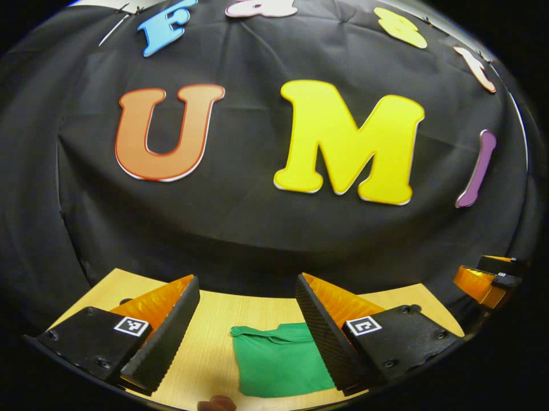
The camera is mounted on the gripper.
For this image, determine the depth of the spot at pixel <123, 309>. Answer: The depth is 0.061 m.
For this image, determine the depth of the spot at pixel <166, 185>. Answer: The depth is 0.301 m.
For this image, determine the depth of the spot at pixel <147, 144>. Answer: The depth is 0.282 m.
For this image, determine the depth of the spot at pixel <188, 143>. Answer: The depth is 0.291 m.
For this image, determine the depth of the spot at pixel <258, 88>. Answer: The depth is 0.272 m.
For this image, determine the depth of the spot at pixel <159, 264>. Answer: The depth is 0.347 m.
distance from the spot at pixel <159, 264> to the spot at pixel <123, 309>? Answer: Around 0.351 m.
